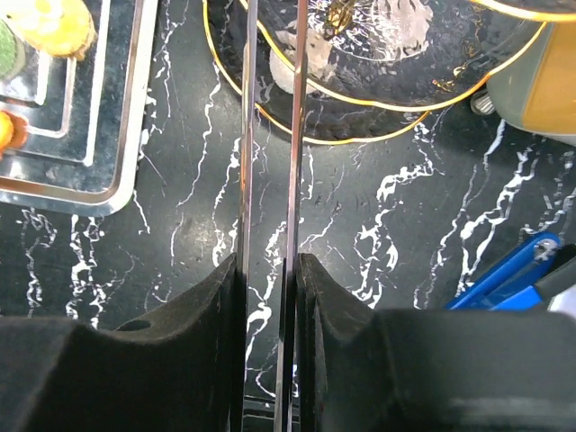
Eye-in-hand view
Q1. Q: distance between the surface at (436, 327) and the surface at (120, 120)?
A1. Close to 13.4 inches.

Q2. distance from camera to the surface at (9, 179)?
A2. I'd estimate 12.3 inches.

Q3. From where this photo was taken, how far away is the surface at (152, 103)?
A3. About 12.4 inches from the camera.

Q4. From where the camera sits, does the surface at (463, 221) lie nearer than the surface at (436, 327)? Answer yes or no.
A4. No

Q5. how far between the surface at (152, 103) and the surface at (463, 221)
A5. It's about 13.2 inches.

